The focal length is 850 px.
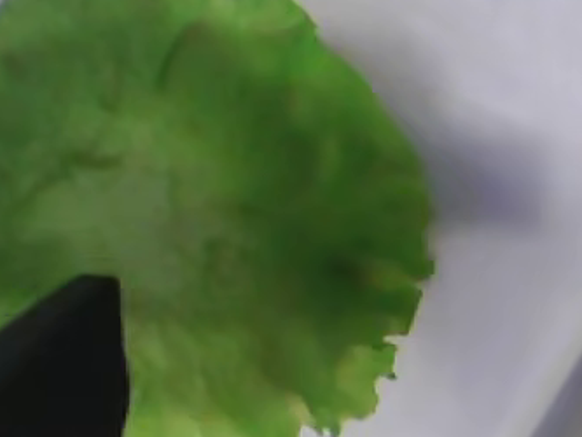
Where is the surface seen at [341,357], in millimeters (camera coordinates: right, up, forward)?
(11, -29, 184)

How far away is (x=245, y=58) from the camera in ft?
0.55

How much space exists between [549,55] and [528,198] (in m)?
0.03

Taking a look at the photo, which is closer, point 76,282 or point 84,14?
point 76,282

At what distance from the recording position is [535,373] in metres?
0.19

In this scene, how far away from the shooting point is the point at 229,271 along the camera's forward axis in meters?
0.18

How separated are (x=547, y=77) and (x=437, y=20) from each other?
2.6 centimetres

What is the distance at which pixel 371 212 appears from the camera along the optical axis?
0.17 metres

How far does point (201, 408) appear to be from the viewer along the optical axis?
19.7 cm

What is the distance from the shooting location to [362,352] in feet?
0.60

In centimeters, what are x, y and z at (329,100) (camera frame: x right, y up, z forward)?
(0.7, 2.3, 16.7)

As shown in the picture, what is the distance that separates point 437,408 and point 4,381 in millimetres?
131

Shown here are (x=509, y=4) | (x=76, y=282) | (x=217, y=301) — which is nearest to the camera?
(x=76, y=282)

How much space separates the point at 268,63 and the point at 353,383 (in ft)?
0.23

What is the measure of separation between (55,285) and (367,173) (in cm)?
7.5

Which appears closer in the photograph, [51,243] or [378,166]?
[378,166]

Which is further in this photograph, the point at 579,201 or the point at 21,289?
the point at 21,289

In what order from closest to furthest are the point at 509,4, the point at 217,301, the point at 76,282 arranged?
1. the point at 76,282
2. the point at 509,4
3. the point at 217,301

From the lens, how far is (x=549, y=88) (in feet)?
0.56

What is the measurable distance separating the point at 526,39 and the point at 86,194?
0.322ft

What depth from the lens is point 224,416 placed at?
19.6 cm

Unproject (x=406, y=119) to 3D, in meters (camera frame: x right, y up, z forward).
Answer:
(0.025, 0.021, 0.181)

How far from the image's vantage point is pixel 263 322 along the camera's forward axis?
18.6cm
